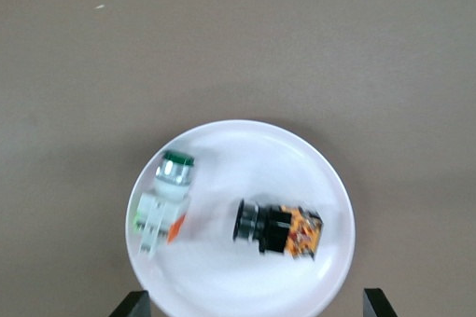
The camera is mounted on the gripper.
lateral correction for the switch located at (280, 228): right
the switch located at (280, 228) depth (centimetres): 28
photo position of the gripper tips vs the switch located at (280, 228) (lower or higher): lower
